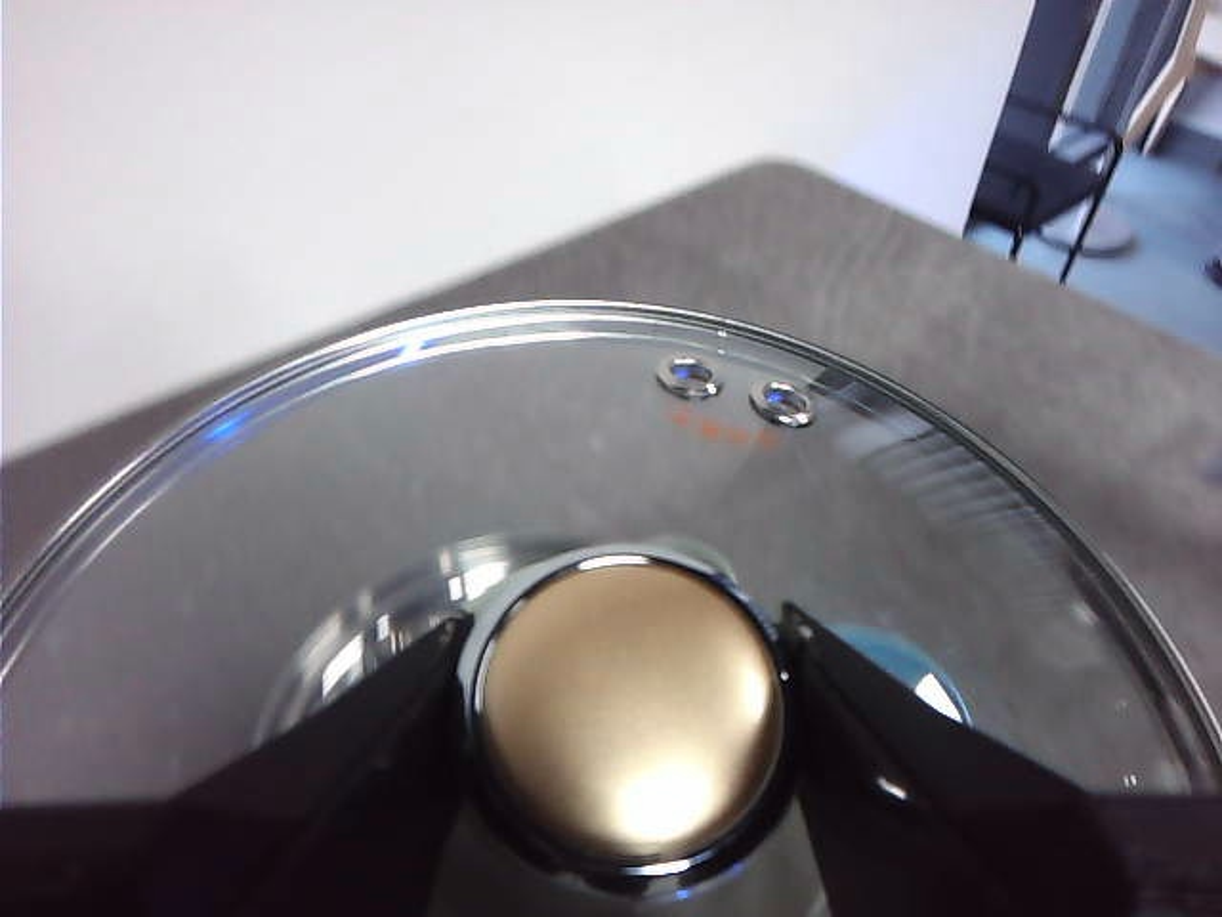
the gold-topped knob seen at (631, 696) camera range:
10.0 cm.
the gold-topped knob seen at (631, 696) physical width:
3.5 cm.
